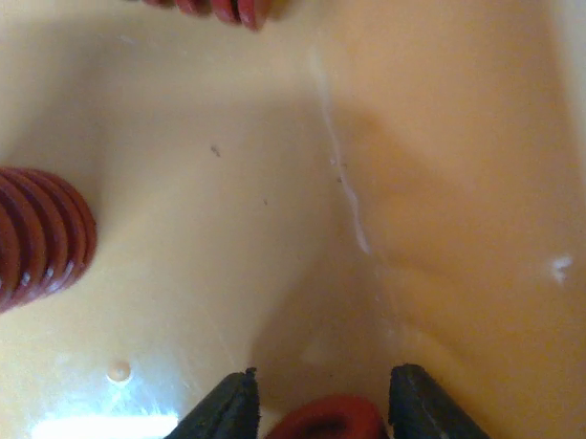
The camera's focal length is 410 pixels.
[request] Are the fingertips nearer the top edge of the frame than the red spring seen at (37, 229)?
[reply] no
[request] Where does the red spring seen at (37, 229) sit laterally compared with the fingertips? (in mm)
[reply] 51 mm left
